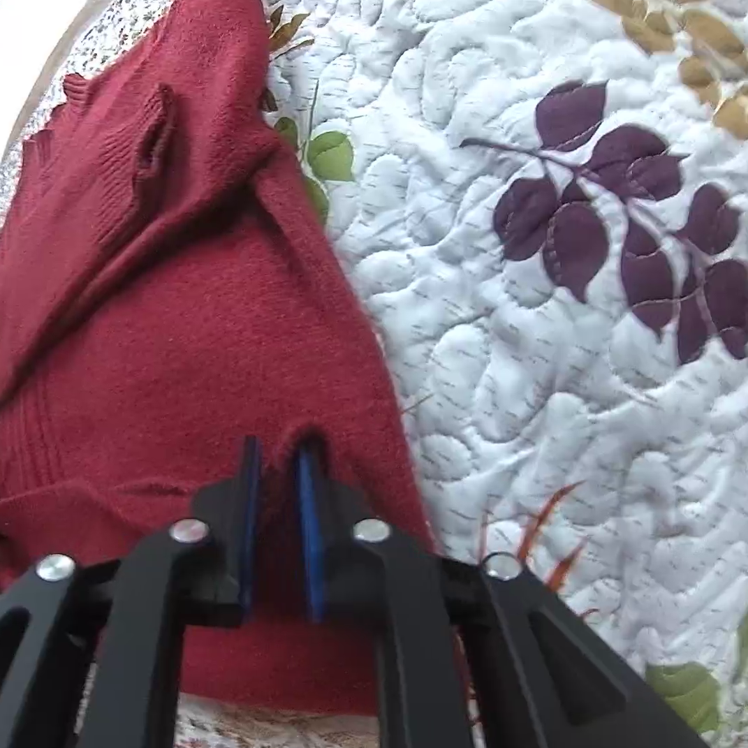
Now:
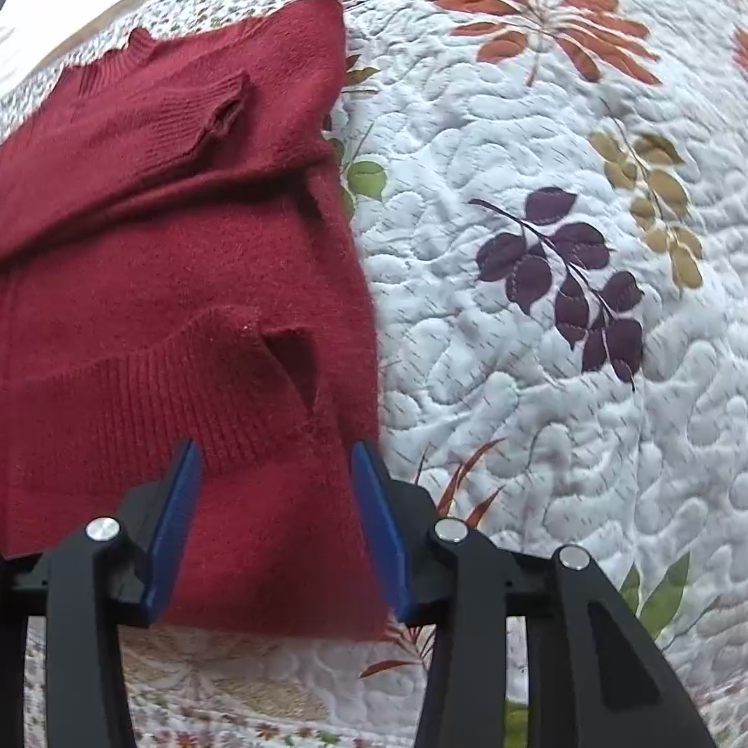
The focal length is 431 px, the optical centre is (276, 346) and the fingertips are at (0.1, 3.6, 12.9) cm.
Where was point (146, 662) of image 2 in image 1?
[257, 723]
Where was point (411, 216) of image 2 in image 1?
[395, 188]
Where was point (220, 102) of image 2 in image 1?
[143, 133]
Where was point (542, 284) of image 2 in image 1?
[595, 247]
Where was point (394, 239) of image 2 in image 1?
[385, 228]
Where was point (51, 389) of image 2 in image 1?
[99, 486]
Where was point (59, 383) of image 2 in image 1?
[103, 480]
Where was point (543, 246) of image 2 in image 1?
[581, 185]
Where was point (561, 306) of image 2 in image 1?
[630, 275]
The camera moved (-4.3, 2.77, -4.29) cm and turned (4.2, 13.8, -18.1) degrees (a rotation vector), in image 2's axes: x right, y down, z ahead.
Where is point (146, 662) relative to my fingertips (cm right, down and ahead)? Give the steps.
In image 1: (257, 723)
Lens distortion: too large to triangulate
Depth: about 18.3 cm
Right of the camera: about -7.2 cm
Down from the camera: about 17.6 cm
Offset = (right, down, depth) - fingertips = (-7.2, 17.6, 18.3) - (0.1, 3.6, 12.9) = (-7.3, 14.0, 5.4) cm
Between the fingers? no
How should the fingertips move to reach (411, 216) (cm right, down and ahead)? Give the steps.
In image 1: (395, 188)
Lens distortion: noticeable, but triangulation still works here
Corrected for the turn = (395, 188) rotated by (-4.2, -13.8, 18.1) degrees = (324, 255)
Shift in x = 324 - 411 = -87 px
Pixels from centre = 324 - 276 = 48 px
Depth = (focal length * move right - pixels from centre * move ahead) / shift = (431 * (-4.3) - 48 * (-4.29)) / (-87) = (-1853.3 - (-205.92)) / (-87) = -1647.38 / (-87) = 18.9 cm
Right of the camera: about 6.3 cm
Down from the camera: about -6.1 cm
Offset = (right, down, depth) - fingertips = (6.3, -6.1, 18.9) - (0.1, 3.6, 12.9) = (6.2, -9.7, 6.0) cm
Between the fingers? no
